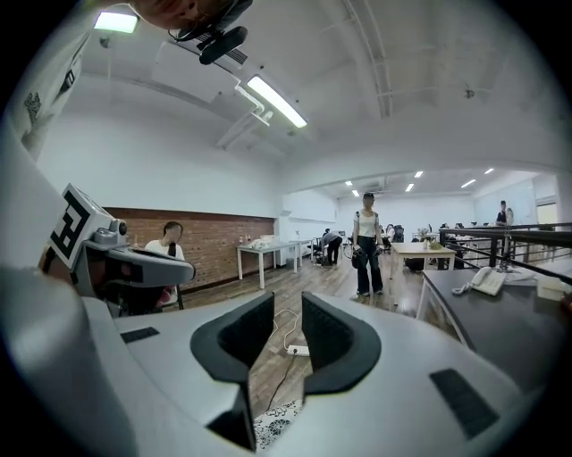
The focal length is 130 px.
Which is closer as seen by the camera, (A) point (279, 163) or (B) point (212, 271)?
(B) point (212, 271)

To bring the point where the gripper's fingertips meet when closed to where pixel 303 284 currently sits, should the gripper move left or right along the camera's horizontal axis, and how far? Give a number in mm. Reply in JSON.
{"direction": "right", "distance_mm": 318}

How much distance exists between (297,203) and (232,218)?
2.496 meters

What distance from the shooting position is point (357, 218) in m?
2.016

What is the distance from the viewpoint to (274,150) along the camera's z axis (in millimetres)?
3324

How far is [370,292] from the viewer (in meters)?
1.959

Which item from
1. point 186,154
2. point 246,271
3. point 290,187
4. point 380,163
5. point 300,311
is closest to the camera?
point 300,311

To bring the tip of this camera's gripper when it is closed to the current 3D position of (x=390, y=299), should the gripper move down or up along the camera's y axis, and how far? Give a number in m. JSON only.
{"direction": "down", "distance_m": 1.054}

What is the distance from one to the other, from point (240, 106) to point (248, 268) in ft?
10.959

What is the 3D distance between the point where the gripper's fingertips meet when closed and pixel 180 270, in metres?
0.134

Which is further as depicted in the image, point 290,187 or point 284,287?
point 290,187

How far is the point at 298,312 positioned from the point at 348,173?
2832mm

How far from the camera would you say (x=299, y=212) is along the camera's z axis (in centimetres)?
475.2

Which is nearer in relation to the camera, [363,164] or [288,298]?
[288,298]

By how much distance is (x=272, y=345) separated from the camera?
103.4 centimetres

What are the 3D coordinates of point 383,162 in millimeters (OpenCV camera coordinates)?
(1945, -1321, 2237)

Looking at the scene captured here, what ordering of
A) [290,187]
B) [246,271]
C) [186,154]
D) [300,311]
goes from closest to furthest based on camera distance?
[300,311], [186,154], [246,271], [290,187]

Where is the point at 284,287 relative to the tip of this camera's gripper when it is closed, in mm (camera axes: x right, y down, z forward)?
(-57, 1113, 2330)

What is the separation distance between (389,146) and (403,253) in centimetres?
217.5

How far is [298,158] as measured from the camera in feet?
11.184

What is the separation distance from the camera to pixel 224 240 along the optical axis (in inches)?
103.02

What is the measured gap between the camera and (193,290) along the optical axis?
2.012 meters

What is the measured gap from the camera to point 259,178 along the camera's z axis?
10.605 feet

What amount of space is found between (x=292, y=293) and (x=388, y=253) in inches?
182.93

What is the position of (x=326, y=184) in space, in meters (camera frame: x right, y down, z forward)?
(0.927, -1.025, 3.081)

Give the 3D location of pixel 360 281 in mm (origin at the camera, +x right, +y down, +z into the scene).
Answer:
(1179, 890, 1944)

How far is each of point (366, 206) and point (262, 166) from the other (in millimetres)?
2659
